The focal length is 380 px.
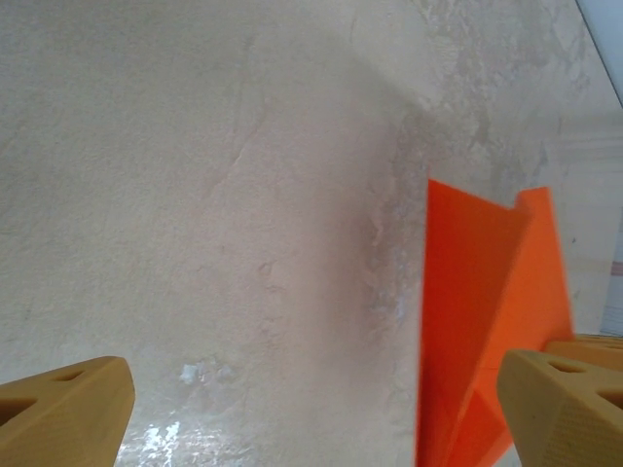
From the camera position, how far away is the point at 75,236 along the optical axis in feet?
0.477

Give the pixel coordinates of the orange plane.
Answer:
(487, 302)

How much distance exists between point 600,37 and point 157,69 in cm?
58.4

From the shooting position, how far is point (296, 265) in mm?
215

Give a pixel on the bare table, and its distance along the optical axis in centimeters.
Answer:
(195, 195), 17.4 centimeters

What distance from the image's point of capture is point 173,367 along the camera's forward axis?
0.175 meters

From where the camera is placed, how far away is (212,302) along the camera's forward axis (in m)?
0.184

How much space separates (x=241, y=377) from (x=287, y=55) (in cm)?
17.1

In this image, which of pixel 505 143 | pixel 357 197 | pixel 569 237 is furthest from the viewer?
pixel 569 237

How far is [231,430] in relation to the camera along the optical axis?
0.647 feet

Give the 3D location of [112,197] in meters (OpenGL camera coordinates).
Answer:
(-0.079, 0.013, -0.152)

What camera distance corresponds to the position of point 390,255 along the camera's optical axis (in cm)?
26.7

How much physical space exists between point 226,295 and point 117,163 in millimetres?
78

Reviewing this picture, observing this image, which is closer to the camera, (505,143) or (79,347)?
(79,347)

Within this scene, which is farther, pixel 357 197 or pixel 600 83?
pixel 600 83

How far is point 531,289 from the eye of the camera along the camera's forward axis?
0.192 meters

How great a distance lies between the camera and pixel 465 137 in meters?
0.315

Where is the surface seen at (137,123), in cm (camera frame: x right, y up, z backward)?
(-7.0, 4.5, -15.6)

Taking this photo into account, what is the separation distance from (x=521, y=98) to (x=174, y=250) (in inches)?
14.51
